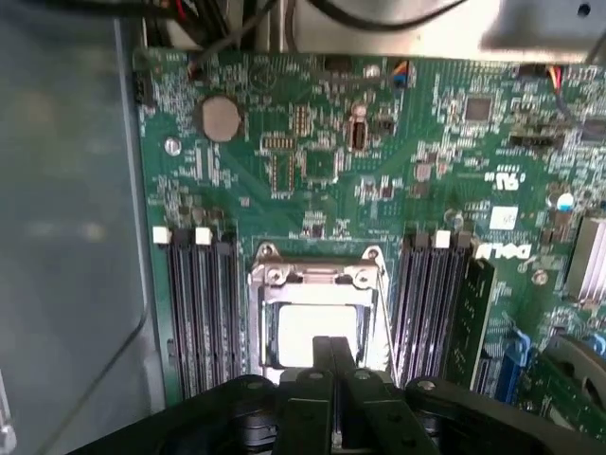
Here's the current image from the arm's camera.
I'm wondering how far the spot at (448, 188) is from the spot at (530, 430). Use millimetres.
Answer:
131 millimetres
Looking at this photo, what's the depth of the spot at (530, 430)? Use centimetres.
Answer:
7.8 centimetres
